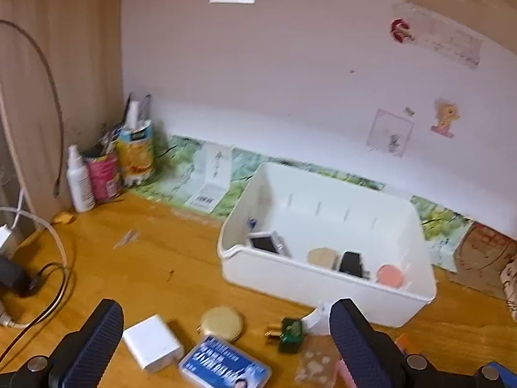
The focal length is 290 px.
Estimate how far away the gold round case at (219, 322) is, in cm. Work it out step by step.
Real size ≈ 5.7 cm
Edge pixels: (200, 318), (244, 328)
Size in the image = sqrt((244 - 200)^2 + (328 - 318)^2) = 45 px
Distance from the camera = focal length * real size / size in the image = 290 * 5.7 / 45 = 36.7 cm
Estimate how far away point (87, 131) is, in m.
0.515
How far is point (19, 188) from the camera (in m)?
0.439
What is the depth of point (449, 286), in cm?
41.8
